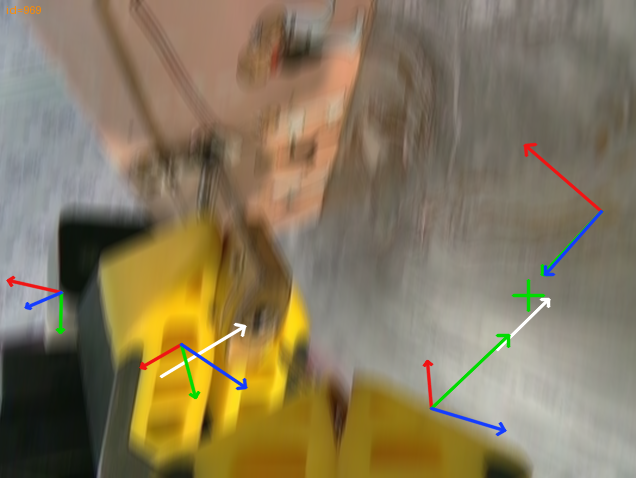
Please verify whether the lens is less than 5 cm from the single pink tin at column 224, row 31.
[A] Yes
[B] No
B

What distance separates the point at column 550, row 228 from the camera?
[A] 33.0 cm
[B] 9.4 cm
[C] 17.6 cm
B

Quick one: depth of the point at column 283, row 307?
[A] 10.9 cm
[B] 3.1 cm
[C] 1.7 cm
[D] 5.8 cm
A

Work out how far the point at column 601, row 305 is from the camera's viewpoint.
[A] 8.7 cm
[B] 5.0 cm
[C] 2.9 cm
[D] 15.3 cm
A

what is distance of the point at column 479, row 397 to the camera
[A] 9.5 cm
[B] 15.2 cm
B

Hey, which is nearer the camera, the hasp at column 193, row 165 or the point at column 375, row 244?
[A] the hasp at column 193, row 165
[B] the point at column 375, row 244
A

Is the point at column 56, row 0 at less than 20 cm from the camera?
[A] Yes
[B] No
A

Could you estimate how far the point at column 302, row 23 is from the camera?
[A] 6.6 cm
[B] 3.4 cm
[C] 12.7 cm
C

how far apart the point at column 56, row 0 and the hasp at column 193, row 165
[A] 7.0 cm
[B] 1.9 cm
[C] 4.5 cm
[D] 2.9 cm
A

